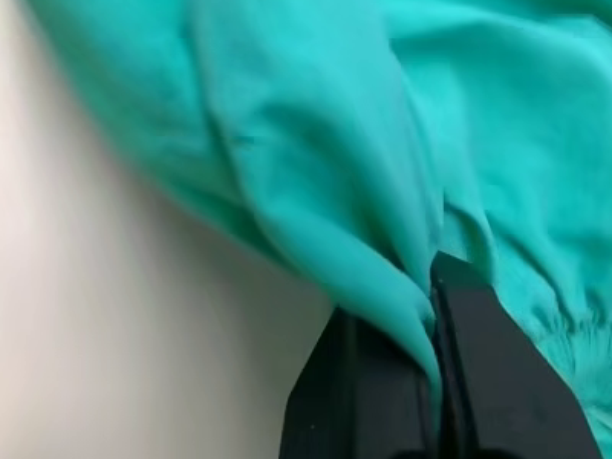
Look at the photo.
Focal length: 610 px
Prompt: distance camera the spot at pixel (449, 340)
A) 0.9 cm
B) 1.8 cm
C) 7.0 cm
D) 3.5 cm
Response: C) 7.0 cm

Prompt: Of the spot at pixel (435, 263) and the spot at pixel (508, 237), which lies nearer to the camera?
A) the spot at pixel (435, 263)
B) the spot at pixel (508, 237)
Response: A) the spot at pixel (435, 263)

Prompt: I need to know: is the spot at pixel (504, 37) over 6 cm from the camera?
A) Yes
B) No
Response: A) Yes

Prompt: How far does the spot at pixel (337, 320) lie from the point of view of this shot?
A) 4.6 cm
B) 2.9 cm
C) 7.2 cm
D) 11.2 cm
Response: C) 7.2 cm

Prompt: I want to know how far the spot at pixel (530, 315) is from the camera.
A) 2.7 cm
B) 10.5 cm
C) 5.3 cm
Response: B) 10.5 cm

